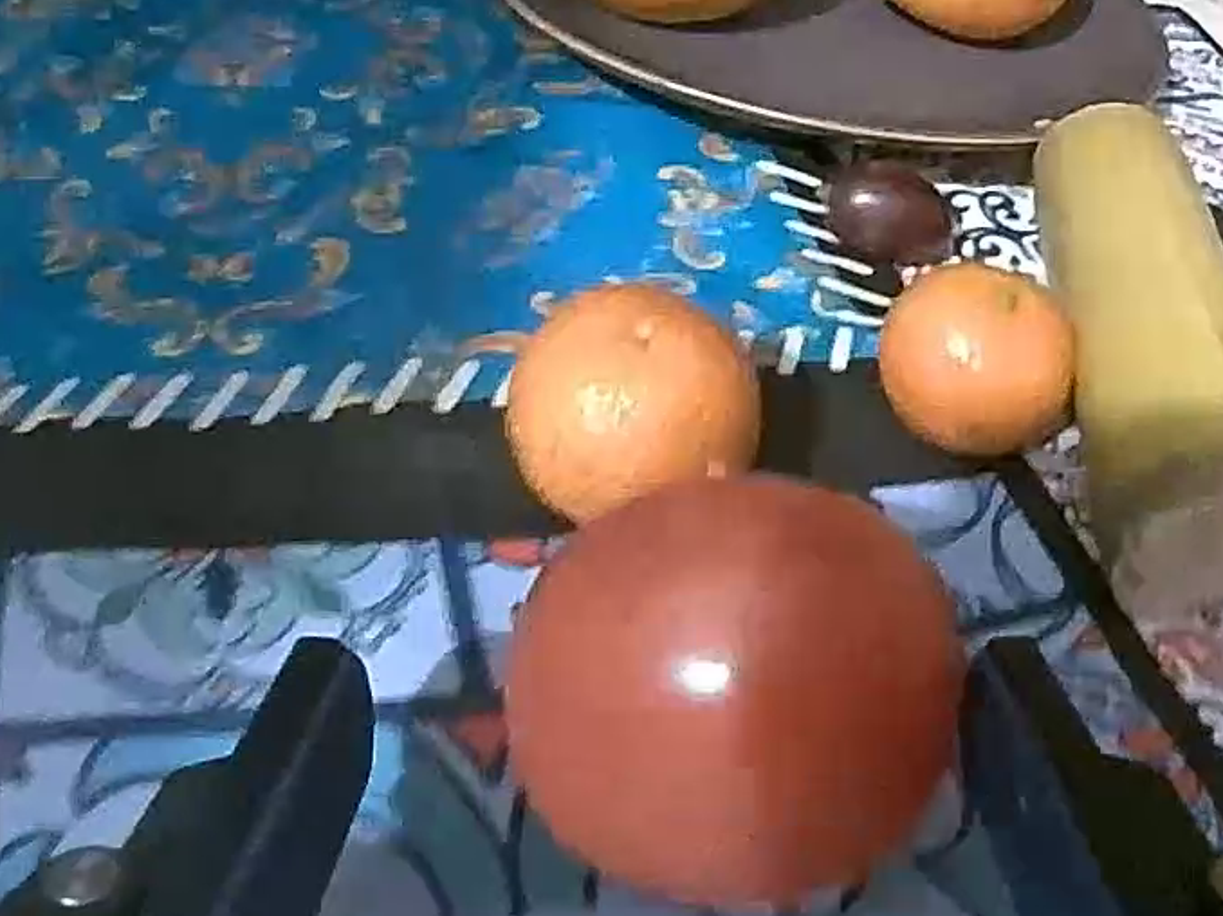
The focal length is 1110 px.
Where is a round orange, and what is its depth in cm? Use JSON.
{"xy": [632, 393], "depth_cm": 15.0}
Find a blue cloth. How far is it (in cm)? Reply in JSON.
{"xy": [240, 109], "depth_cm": 24.0}
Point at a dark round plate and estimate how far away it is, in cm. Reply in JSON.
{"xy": [823, 60], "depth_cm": 27.6}
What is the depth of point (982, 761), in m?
0.103
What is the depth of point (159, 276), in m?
0.199
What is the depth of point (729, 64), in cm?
26.6
